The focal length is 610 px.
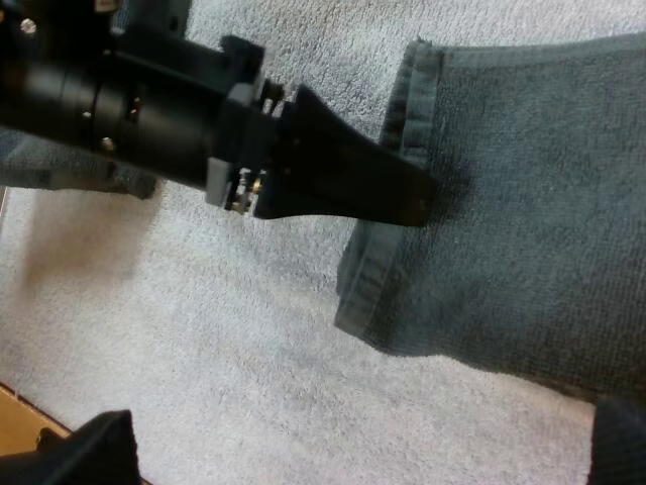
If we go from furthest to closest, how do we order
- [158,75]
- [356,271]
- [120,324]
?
[120,324] > [356,271] > [158,75]

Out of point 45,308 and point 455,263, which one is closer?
point 455,263

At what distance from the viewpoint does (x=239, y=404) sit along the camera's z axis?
1.275 feet

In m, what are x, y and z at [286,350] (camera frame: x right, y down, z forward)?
(-0.027, 0.059, 0.369)

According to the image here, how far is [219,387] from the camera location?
0.400 m

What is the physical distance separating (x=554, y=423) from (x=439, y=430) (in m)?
0.057

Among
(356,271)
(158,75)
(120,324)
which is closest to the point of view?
(158,75)

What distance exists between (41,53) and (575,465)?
26.6 cm

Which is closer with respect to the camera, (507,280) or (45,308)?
(507,280)

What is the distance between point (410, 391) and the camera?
1.043 ft

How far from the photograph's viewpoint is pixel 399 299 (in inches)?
11.58

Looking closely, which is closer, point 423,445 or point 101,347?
point 423,445

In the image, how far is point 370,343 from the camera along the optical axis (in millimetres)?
303

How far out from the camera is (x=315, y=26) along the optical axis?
0.369 m

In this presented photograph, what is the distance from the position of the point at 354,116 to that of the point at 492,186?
3.81 inches

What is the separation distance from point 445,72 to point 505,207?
78 mm

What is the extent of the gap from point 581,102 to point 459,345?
4.72 inches

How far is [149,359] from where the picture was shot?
0.443m

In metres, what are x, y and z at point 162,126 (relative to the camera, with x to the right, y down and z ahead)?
(-0.061, -0.045, 0.223)

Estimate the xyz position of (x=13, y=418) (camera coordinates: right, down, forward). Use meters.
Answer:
(-0.292, 0.154, 0.569)

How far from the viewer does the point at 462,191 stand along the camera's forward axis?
0.296m

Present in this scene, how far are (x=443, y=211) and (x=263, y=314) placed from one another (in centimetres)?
14.1

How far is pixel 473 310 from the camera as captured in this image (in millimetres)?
273
